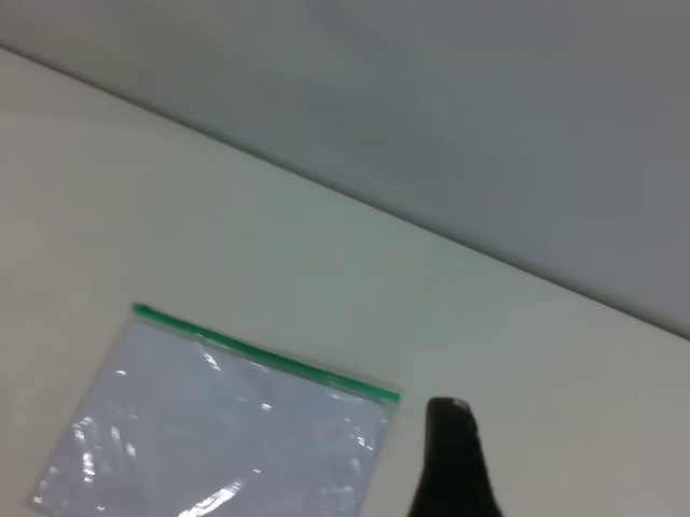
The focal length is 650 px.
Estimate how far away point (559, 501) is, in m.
0.665
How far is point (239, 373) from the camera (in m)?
0.725
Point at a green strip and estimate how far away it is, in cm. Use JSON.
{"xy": [140, 309], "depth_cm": 76.2}
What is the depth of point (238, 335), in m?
0.747
